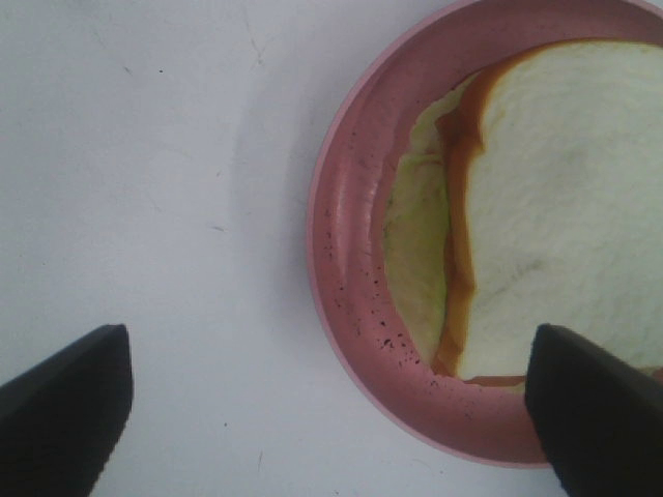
* **Euclidean distance to the pink plate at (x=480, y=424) from fingertips:** 16 centimeters
